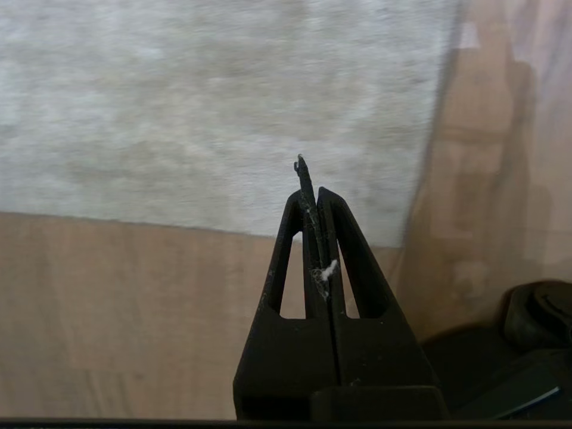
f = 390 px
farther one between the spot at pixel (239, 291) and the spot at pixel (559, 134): spot at pixel (239, 291)
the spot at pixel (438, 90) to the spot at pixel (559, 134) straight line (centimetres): 15.7
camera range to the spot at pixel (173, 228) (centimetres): 50.9
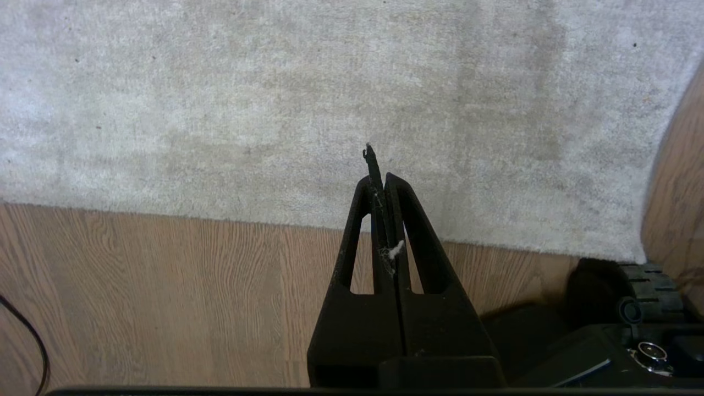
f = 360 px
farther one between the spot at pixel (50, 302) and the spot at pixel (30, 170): spot at pixel (50, 302)
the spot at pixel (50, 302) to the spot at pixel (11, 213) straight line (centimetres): 16.6
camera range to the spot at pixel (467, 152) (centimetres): 45.8
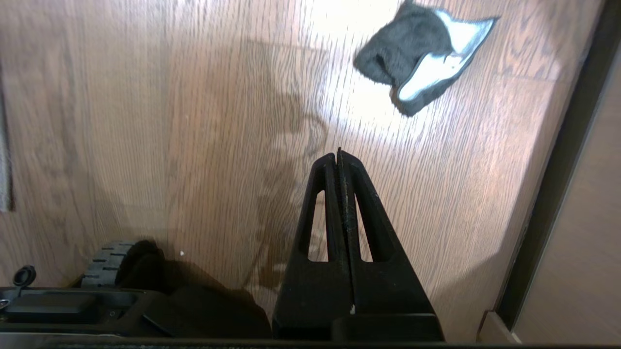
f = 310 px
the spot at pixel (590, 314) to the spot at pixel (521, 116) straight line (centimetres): 28.6
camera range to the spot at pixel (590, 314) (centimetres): 38.3
